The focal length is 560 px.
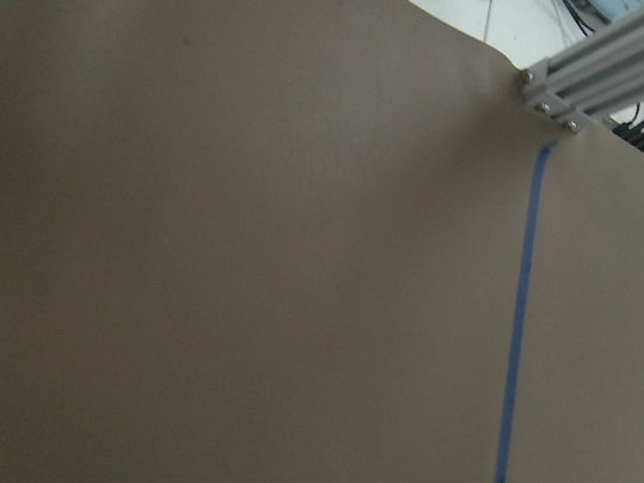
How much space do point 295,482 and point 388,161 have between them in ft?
0.669

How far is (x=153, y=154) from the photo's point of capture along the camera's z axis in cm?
29.5

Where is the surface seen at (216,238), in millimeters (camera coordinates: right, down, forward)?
(-56, -2, 302)

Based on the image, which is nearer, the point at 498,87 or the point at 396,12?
the point at 396,12

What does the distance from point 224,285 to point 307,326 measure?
0.054 meters

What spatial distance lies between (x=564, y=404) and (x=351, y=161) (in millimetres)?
236

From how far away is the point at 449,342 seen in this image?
360 millimetres

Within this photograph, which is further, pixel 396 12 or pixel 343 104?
pixel 396 12

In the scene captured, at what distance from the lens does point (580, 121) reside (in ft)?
1.450

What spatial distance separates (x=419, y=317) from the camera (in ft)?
1.159

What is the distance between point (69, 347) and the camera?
0.847 ft

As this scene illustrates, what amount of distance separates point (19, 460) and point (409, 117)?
0.297 metres

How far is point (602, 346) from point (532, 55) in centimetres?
35.1

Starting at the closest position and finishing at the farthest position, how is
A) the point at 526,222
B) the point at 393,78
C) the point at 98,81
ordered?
1. the point at 98,81
2. the point at 393,78
3. the point at 526,222

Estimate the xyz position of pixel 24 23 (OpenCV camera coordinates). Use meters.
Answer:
(-0.146, -0.107, 0.279)

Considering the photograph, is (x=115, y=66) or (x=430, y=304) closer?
(x=115, y=66)

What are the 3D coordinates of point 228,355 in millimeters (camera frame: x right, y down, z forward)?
(-49, 60, 292)

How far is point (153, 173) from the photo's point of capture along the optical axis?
0.962 ft

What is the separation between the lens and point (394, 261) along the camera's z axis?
35.4 cm

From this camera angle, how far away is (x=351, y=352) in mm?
325

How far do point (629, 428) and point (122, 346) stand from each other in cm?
38.6

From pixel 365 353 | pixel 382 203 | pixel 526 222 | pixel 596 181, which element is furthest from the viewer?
pixel 596 181

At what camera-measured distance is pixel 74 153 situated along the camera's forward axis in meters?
0.277
